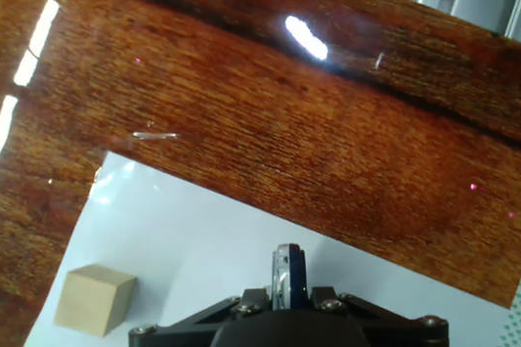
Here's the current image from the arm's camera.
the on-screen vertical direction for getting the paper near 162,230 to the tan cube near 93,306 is down
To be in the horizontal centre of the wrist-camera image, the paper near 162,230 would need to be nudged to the right.
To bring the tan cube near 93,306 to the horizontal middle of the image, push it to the right.
